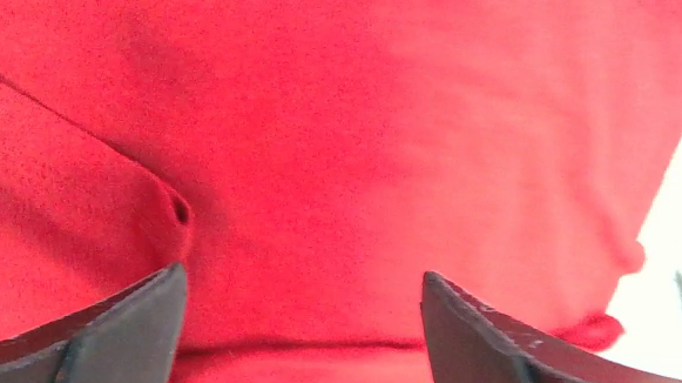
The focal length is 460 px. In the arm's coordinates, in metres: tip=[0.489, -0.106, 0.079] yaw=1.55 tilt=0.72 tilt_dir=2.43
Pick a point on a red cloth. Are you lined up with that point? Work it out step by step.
Red cloth: at (317, 122)
Going straight down, the gripper lands at: (236, 219)
Gap right in the picture ~ 0.040 m
Gap up in the picture ~ 0.041 m
Picture right, in the arm's axes = (cos(yaw), sin(yaw)) = (cos(1.55), sin(1.55)) = (0.021, 1.000)
Picture up, in the arm's axes = (-sin(yaw), cos(yaw)) = (-1.000, 0.021)
Move = gap right * picture right + gap up * picture up = 0.040 * (0.021, 1.000) + 0.041 * (-1.000, 0.021) = (-0.040, 0.041) m
Goal = tip + move = (0.489, -0.106) + (-0.040, 0.041) = (0.449, -0.065) m
Distance to move = sqrt((-0.040)**2 + 0.041**2) = 0.057 m
Lined up (within 0.02 m)? 0.057 >= 0.02, so no
